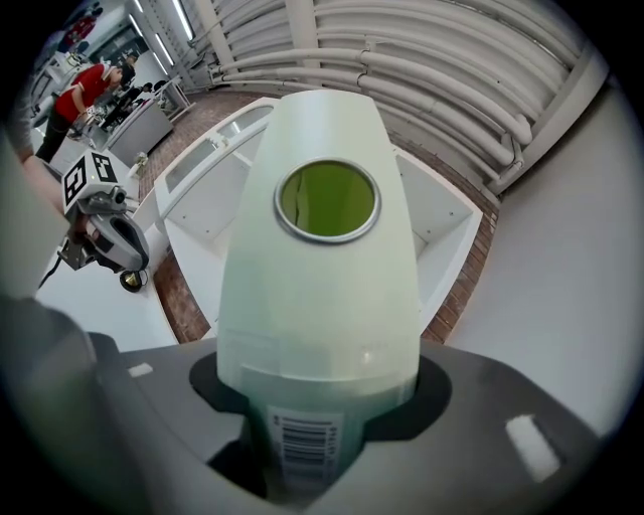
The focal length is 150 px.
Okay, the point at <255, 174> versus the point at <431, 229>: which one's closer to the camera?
point at <255, 174>
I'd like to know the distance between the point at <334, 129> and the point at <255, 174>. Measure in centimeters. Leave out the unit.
5.8
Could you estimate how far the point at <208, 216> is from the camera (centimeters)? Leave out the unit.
49.7
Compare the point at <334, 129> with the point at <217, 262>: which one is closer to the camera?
point at <334, 129>
